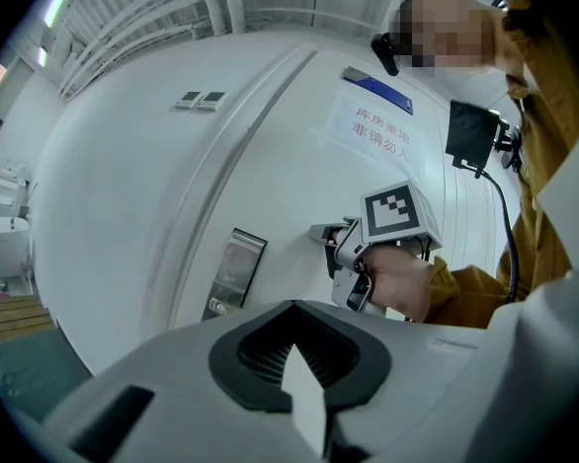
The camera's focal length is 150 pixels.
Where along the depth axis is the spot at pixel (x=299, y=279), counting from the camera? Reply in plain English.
Looks like 284 millimetres.
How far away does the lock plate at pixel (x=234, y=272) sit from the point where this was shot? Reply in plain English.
Its depth is about 267 millimetres.
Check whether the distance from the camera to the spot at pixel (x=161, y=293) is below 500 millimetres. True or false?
true
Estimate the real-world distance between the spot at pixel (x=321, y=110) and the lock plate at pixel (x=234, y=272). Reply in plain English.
462 millimetres or so.
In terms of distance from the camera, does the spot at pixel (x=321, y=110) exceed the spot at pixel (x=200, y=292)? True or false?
true
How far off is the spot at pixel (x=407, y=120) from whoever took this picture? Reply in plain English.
362 millimetres, roughly.
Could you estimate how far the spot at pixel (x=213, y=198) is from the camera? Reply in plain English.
Maybe 298 millimetres.
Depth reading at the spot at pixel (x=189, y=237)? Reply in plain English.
Close to 286 millimetres.
